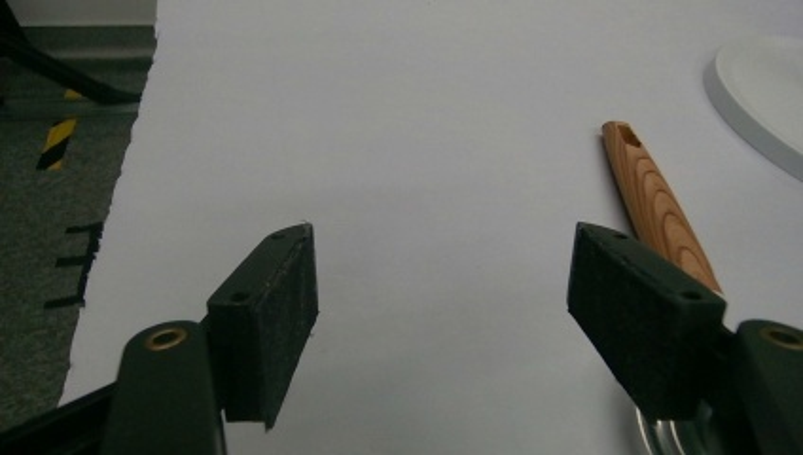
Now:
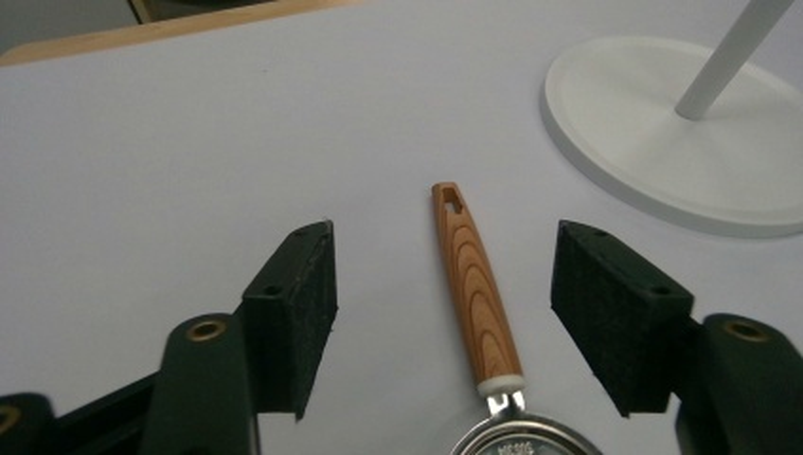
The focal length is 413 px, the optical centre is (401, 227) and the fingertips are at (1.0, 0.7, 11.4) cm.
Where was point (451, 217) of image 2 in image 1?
[631, 149]
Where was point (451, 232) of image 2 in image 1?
[633, 161]
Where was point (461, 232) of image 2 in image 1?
[644, 162]
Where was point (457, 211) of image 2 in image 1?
[636, 145]
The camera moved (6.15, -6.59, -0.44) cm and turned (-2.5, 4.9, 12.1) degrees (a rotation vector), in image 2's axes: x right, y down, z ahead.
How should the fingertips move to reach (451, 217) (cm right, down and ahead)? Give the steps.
In image 1: (631, 149)
Lens distortion: small
With the camera's turn undone = (631, 149) rotated by (2.5, -4.9, -12.1) degrees = (567, 92)
Shift in y = 92 - 217 = -125 px
Pixels from centre = 92 - 227 = -135 px
Depth = (focal length * move down - pixels from centre * move ahead) / shift = (413 * (-6.59) - (-135) * (-0.44)) / (-125) = (-2721.67 - 59.4) / (-125) = -2781.07 / (-125) = 22.2 cm
Right of the camera = (x - centre x) * depth / focal length = (451 - 401) * 22.2 / 413 = 2.7 cm
Down from the camera = (y - centre y) * depth / focal length = (217 - 227) * 22.2 / 413 = -0.5 cm
Offset = (right, down, depth) - fingertips = (2.7, -0.5, 22.2) - (1.0, 0.7, 11.4) = (1.7, -1.2, 10.8) cm
Between the fingers? no
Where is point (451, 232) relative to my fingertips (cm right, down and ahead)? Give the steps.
In image 1: (633, 161)
Lens distortion: small
With the camera's turn undone = (633, 161) rotated by (2.5, -4.9, -12.1) degrees = (571, 103)
Shift in y = 103 - 232 = -129 px
Pixels from centre = 103 - 227 = -124 px
Depth = (focal length * move down - pixels from centre * move ahead) / shift = (413 * (-6.59) - (-124) * (-0.44)) / (-129) = (-2721.67 - 54.56) / (-129) = -2776.23 / (-129) = 21.5 cm
Right of the camera = (x - centre x) * depth / focal length = (451 - 401) * 21.5 / 413 = 2.6 cm
Down from the camera = (y - centre y) * depth / focal length = (232 - 227) * 21.5 / 413 = 0.3 cm
Offset = (right, down, depth) - fingertips = (2.6, 0.3, 21.5) - (1.0, 0.7, 11.4) = (1.6, -0.4, 10.1) cm
Between the fingers? no
